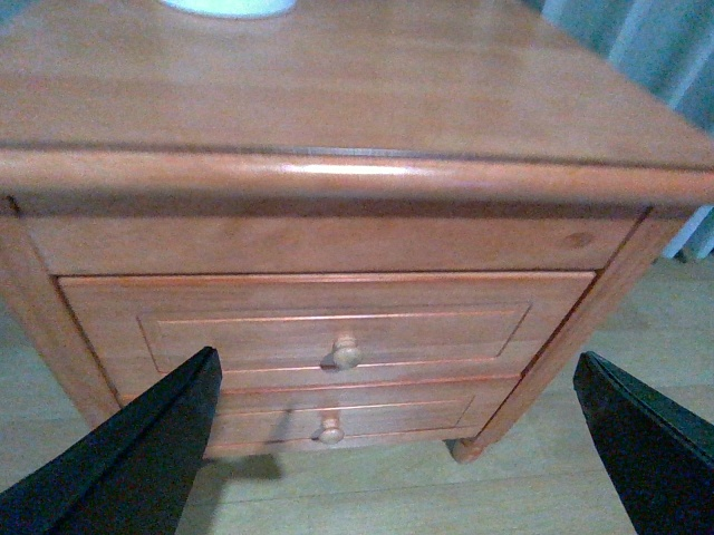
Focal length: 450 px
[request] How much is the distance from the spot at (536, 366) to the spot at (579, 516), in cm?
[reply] 30.5 cm
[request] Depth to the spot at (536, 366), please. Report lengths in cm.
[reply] 38.3 cm
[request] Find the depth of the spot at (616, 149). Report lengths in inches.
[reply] 9.6 in
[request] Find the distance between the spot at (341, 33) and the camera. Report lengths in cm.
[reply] 33.5 cm
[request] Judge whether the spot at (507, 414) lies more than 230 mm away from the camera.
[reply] Yes
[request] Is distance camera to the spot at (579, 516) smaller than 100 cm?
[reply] Yes
